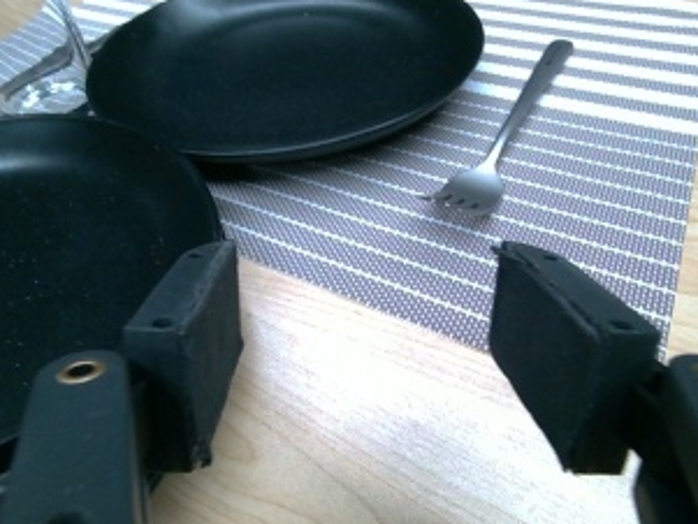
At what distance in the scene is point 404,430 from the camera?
0.15 meters

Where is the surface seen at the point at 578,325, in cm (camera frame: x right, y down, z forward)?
(3.5, 1.0, 7.9)

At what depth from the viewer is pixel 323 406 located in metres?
0.16

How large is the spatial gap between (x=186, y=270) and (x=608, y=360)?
72 millimetres

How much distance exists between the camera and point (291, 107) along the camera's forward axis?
0.855ft

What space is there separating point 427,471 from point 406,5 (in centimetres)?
27.2

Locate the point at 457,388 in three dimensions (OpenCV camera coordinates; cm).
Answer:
(3.4, 4.0, 16.1)

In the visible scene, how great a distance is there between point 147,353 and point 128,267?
0.368 ft

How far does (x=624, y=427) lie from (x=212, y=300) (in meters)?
0.07

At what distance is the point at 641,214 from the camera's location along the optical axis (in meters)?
0.21

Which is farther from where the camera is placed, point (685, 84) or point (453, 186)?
point (685, 84)

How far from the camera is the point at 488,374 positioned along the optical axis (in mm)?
164

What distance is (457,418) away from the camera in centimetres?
15.5

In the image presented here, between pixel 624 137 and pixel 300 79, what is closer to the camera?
pixel 624 137

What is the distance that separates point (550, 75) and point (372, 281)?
0.17 meters

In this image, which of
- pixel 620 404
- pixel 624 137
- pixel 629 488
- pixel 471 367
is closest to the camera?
pixel 620 404

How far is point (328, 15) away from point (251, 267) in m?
0.21

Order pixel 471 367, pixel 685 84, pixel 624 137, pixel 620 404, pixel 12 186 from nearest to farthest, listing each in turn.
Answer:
pixel 620 404 → pixel 471 367 → pixel 12 186 → pixel 624 137 → pixel 685 84

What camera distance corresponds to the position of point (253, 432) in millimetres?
155

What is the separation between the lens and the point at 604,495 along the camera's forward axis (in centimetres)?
13.8

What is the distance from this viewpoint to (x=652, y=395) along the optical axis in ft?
0.24

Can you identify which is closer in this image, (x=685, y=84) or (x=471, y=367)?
(x=471, y=367)

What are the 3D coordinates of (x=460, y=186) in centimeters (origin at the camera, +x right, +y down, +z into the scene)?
(4.8, -3.3, 22.0)
